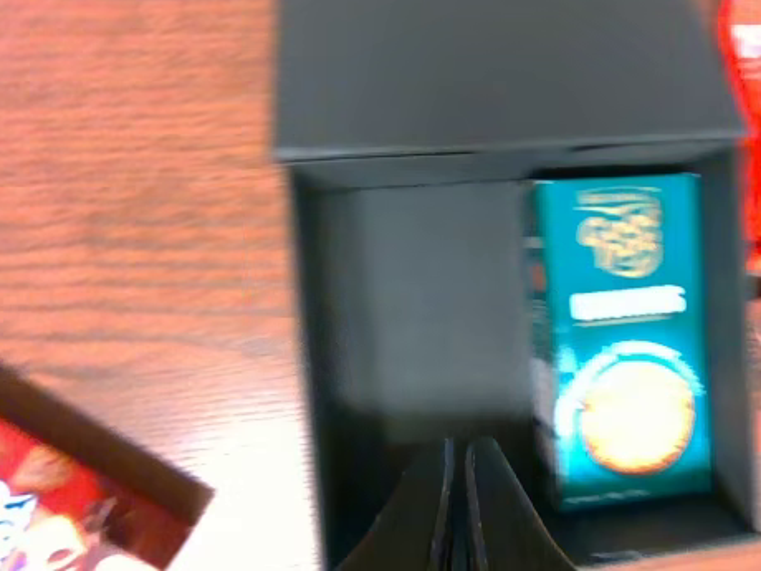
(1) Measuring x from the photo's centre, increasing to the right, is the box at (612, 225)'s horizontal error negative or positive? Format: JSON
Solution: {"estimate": "positive"}
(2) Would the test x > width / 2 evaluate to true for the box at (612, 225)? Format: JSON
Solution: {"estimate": "yes"}
